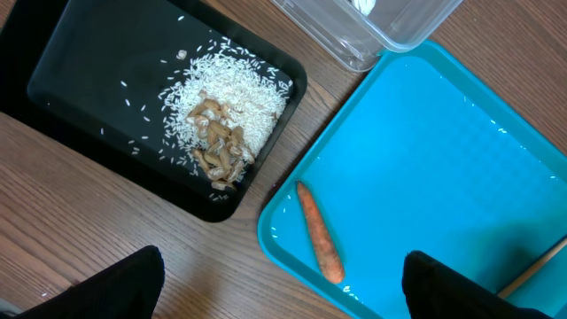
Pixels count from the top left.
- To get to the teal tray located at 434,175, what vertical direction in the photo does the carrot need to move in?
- up
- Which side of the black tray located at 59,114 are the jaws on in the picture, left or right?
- right
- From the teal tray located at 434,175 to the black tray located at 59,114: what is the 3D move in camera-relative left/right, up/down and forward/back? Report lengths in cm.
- left by 42.4 centimeters; up by 6.8 centimeters; back by 3.3 centimeters
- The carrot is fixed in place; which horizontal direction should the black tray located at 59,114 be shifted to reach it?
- right
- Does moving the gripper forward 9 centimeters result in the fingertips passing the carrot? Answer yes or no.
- no
